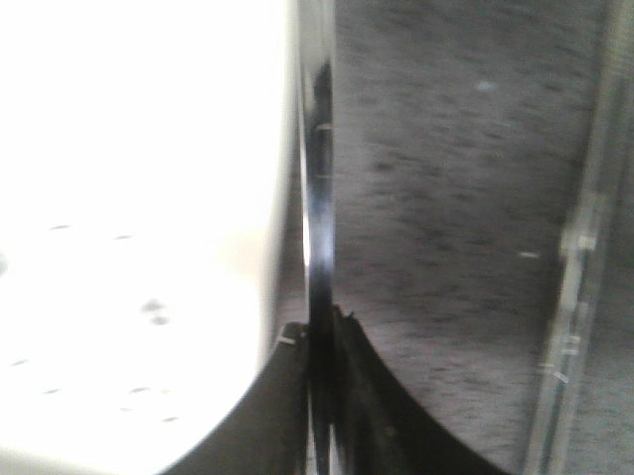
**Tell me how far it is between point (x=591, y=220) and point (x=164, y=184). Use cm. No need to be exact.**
14 cm

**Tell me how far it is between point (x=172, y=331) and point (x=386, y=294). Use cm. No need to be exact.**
8 cm

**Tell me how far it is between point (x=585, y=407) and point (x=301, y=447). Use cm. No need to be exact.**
15 cm

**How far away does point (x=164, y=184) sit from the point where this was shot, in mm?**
168 mm

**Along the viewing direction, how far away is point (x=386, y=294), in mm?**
171 mm

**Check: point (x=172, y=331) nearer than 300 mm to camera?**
Yep

